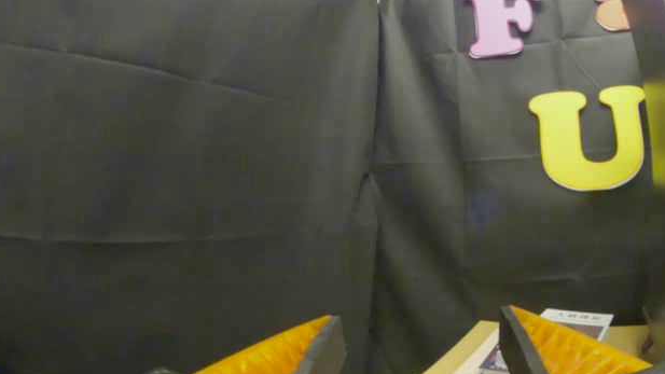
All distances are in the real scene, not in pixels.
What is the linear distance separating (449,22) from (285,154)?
2.646 feet

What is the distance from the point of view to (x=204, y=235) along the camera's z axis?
73.9cm

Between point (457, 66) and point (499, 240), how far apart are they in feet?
2.203

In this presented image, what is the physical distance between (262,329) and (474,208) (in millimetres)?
729

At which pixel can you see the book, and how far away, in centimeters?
[487, 365], 54.7 centimeters

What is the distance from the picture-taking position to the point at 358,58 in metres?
1.152

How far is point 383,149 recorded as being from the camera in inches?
45.18

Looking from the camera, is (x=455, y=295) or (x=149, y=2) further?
(x=455, y=295)

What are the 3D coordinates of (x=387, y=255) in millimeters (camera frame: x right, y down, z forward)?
(176, 266, 1131)

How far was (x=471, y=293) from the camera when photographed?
3.251 feet

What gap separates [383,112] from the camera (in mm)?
1161

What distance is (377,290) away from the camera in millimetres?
1166

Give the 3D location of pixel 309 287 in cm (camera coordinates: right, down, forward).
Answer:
(-7.4, 31.6, 92.7)

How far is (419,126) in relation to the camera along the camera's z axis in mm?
1087

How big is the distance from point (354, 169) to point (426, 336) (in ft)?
2.302

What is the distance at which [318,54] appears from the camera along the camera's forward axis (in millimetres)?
1019

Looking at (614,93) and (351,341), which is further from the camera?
(351,341)

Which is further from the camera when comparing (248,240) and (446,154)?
(446,154)
